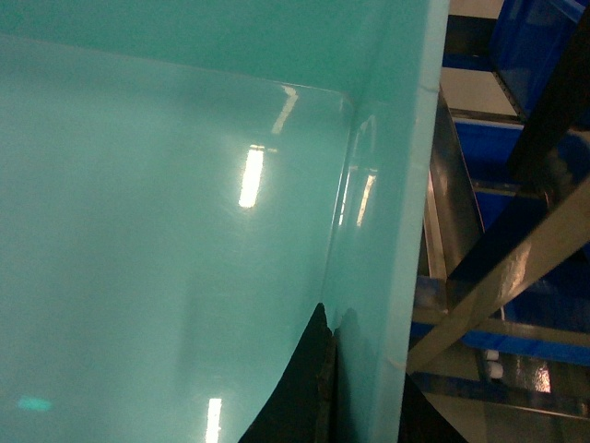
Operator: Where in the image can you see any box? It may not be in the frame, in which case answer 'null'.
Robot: 166,232
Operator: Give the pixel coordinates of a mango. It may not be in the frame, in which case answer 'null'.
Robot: null
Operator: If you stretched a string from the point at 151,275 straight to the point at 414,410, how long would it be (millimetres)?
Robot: 133 mm
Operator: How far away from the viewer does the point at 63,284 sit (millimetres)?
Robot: 164 mm
